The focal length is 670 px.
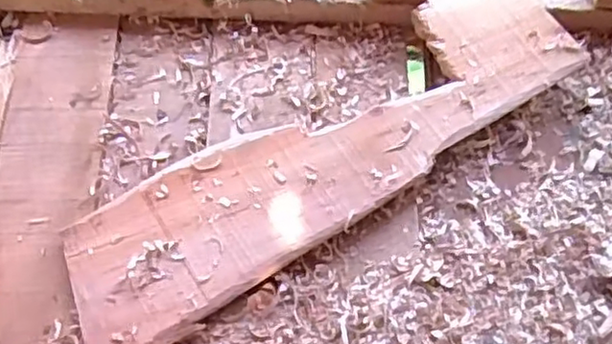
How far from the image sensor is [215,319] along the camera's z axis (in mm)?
502

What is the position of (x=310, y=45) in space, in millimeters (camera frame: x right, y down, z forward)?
(4, -116, 615)

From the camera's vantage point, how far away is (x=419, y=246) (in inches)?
20.89

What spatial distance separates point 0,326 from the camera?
503mm

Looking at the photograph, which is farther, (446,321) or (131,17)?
(131,17)

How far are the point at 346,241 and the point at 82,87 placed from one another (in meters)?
0.268

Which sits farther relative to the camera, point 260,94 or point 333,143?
point 260,94

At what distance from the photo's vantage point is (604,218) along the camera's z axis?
0.539 meters

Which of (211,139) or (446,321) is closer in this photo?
(446,321)

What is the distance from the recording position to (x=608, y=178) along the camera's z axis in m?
0.558

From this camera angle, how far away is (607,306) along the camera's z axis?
50.1 centimetres

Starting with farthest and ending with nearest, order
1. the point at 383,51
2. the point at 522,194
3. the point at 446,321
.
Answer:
1. the point at 383,51
2. the point at 522,194
3. the point at 446,321

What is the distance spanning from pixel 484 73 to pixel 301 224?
0.202 metres

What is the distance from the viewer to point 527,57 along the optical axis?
1.853 feet

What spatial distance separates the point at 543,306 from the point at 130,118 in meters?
0.374

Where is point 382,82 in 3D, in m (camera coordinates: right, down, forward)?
(0.068, -0.080, 0.597)

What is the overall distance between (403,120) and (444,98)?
0.040 m

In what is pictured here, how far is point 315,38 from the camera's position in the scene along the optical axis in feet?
2.027

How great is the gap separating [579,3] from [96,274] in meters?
0.471

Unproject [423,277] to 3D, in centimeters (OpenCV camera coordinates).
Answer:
(9.1, 8.1, 51.2)

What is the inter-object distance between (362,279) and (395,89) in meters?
0.177

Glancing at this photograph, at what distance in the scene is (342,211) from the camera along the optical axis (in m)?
0.512

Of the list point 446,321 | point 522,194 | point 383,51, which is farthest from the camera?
point 383,51
